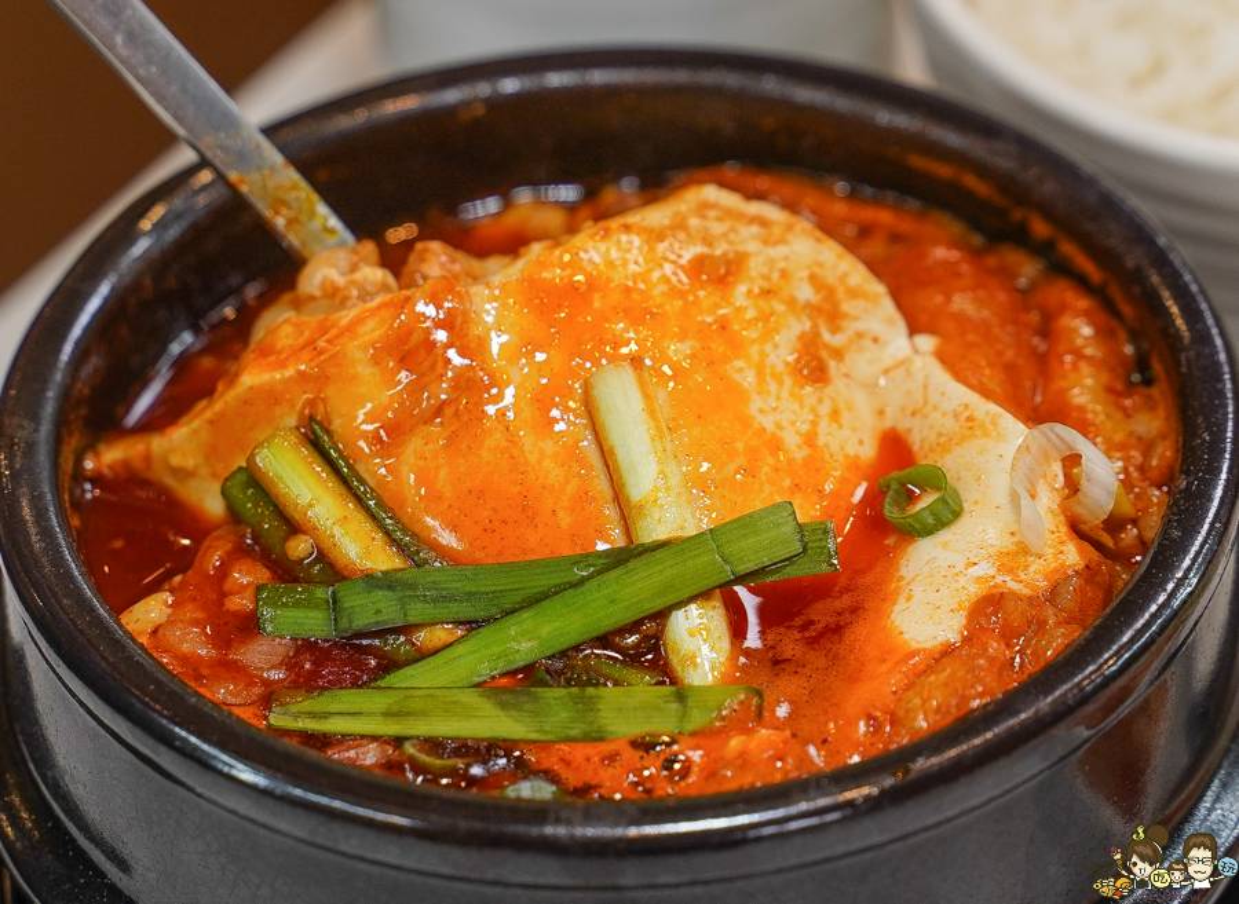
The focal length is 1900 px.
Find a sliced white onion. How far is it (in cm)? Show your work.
Position in the image: (1045, 464)
Edges: (1044, 551), (1057, 424)
Size in the image = sqrt((1057 - 1044)^2 + (551 - 424)^2) = 128 px
Actual size: about 1.5 cm
Distance = focal length * actual size / size in the image = 1900 * 1.5 / 128 = 22.3 cm
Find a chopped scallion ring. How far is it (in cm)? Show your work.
Position in the image: (925, 512)
Edges: (879, 489), (962, 511)
Size in the image = sqrt((962 - 879)^2 + (511 - 489)^2) = 86 px
Actual size: about 1.0 cm
Distance = focal length * actual size / size in the image = 1900 * 1.0 / 86 = 22.1 cm
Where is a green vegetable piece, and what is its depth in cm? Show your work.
Position in the image: (494, 588)
Edges: (259, 617), (837, 551)
Size in the image = sqrt((837 - 259)^2 + (617 - 551)^2) = 582 px
Actual size: about 6.6 cm
Distance = focal length * actual size / size in the image = 1900 * 6.6 / 582 = 21.5 cm
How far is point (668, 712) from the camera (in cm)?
20.3
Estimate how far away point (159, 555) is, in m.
0.236
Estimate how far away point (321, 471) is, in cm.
22.4
